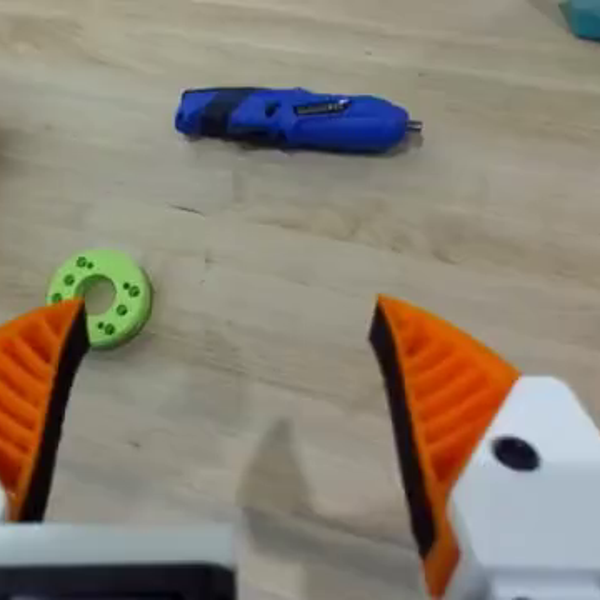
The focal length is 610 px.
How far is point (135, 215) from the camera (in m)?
0.572
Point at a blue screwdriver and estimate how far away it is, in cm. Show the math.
Pixel: (295, 117)
Opposite edges: (179, 110), (422, 127)
Apparent size = √((422 - 179)² + (127 - 110)²) = 244 px
Actual size ≈ 21.8 cm
Distance = focal length × actual size / apparent size = 610 × 21.8 / 244 = 54.5 cm
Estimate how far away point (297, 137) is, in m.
0.538
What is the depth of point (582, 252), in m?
0.494
